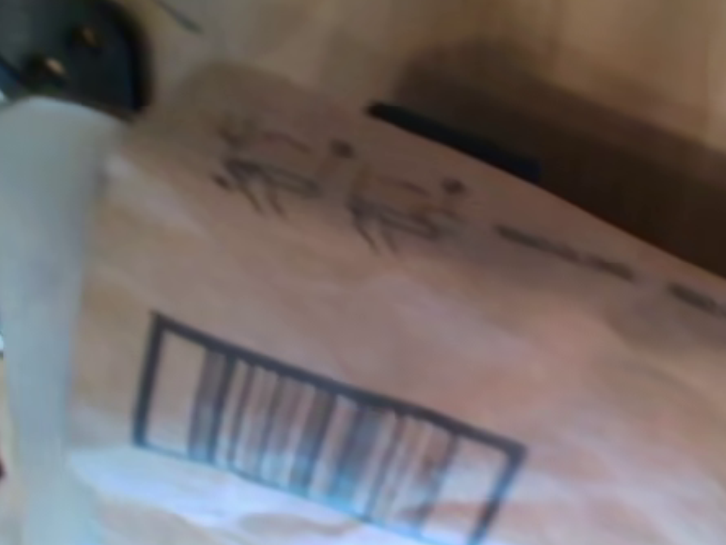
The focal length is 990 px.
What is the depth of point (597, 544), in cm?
20.2
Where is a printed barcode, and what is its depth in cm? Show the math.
Pixel: (421, 475)
Opposite edges: (142, 377), (500, 504)
Apparent size = sqrt((500 - 142)^2 + (504 - 377)^2) = 380 px
Actual size: about 7.5 cm
Depth = focal length * actual size / apparent size = 990 * 7.5 / 380 = 19.5 cm
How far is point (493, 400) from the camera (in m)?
0.186
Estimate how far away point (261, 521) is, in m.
0.229
